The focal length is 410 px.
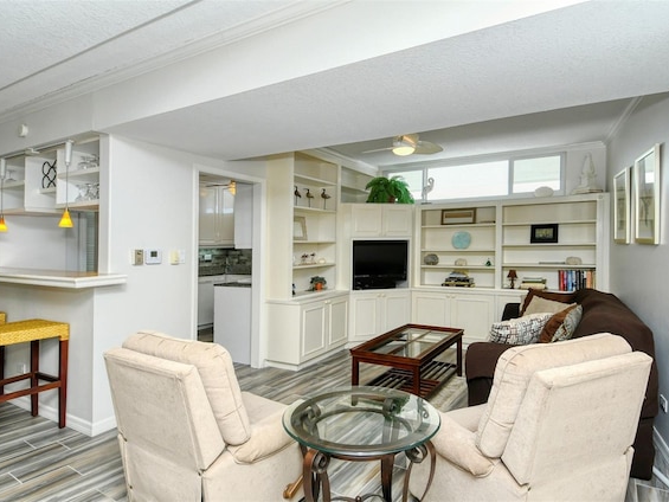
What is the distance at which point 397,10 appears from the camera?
1.75 meters

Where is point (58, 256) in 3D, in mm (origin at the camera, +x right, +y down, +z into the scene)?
(-3012, 58, 4594)

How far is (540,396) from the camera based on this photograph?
152 cm

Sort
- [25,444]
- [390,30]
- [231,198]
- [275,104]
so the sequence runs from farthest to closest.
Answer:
[231,198], [25,444], [275,104], [390,30]

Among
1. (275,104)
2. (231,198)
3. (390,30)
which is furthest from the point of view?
(231,198)

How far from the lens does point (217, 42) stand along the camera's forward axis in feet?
7.51

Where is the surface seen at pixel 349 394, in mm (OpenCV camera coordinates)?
(89, 820, 2348)

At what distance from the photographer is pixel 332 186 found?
5.35 metres

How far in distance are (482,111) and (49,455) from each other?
350 centimetres

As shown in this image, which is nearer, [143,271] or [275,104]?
[275,104]

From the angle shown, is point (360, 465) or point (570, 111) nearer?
point (360, 465)

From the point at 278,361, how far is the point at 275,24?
11.1 feet

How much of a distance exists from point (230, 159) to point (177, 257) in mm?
1058

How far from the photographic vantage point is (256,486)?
1.91 metres

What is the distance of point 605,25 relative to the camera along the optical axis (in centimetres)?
152

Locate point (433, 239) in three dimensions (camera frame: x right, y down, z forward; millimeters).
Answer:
(1455, -164, 5977)

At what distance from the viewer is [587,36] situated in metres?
1.59

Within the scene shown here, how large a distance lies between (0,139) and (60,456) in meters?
2.92

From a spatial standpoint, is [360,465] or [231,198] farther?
[231,198]

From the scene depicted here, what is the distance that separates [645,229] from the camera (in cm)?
281

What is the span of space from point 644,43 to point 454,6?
2.64 feet

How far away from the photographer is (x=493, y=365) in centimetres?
266

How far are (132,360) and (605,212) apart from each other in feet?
16.0
